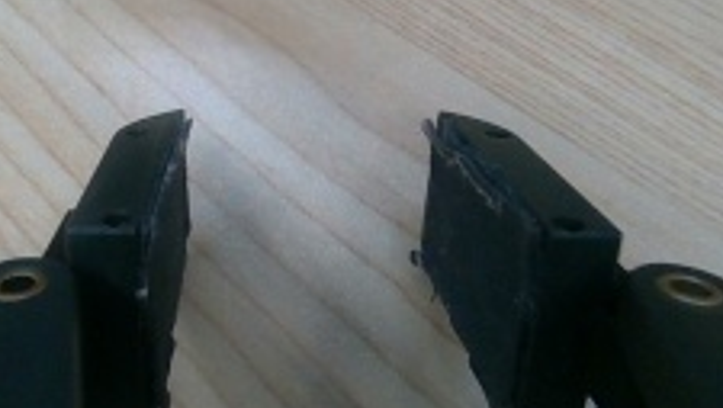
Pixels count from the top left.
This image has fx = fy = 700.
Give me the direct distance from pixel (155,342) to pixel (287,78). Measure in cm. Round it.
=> 6 centimetres
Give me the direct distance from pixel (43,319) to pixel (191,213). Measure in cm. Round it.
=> 5 centimetres
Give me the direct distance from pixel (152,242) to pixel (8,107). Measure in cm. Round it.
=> 7 centimetres
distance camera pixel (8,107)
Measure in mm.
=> 117 millimetres
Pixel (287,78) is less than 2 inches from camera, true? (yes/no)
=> no
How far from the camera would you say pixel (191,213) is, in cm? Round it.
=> 11 centimetres
